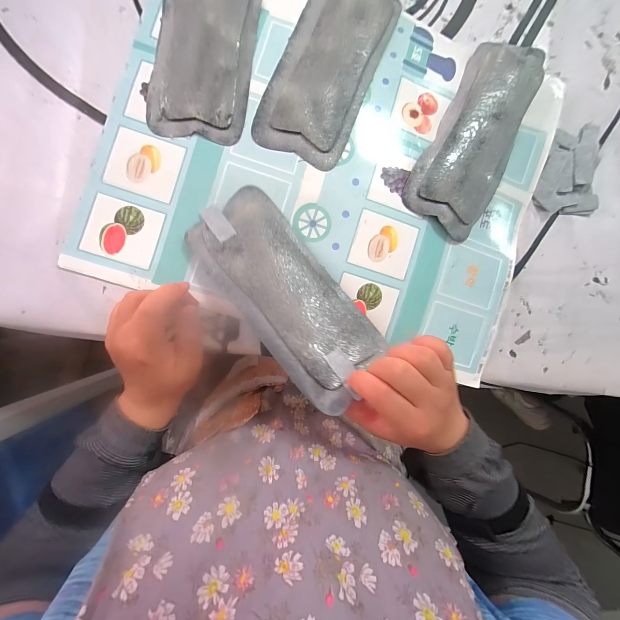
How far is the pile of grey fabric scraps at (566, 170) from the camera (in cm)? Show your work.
Endpoints: (586, 124), (586, 216)
True size ≈ 11.3 cm
Apparent size = 216 - 124 = 92 px
Focal length ≈ 290 px
Distance = focal length * true size / apparent size = 290 * 11.3 / 92 = 35.6 cm
